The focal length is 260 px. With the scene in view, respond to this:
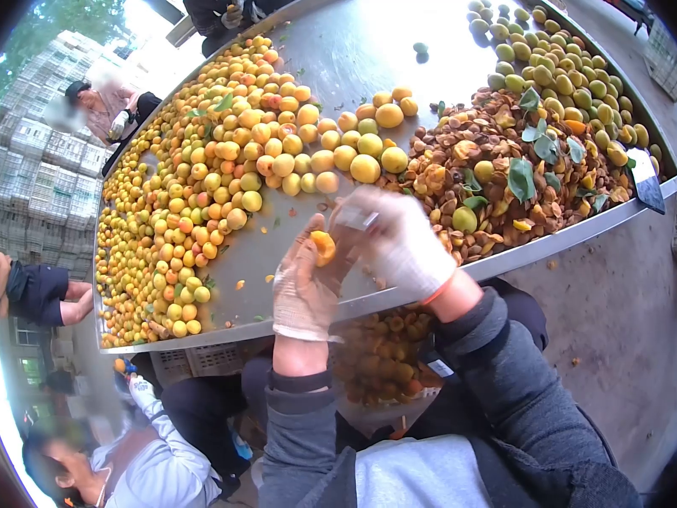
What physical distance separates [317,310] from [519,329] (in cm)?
22.7

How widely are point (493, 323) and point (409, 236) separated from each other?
0.397ft

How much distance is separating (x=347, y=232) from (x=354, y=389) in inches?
20.95

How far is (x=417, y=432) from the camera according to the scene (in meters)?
0.373

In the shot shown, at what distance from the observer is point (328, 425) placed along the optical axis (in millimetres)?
276

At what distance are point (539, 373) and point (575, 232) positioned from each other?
0.878 feet

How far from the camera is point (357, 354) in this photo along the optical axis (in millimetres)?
629

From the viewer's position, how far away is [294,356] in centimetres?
26.6

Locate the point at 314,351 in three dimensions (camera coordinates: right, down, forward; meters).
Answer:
(-0.027, 0.107, 0.273)

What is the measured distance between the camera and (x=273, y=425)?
0.255m

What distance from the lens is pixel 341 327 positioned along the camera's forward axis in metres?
0.696

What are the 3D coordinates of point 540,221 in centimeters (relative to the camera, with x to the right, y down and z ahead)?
(28.3, -4.6, 28.2)

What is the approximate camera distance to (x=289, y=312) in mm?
257

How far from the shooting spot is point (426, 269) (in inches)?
8.66

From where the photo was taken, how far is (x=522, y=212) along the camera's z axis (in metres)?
0.296

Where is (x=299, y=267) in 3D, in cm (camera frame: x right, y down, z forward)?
(-4.1, 1.4, 27.2)

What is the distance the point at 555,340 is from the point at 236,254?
3.250ft
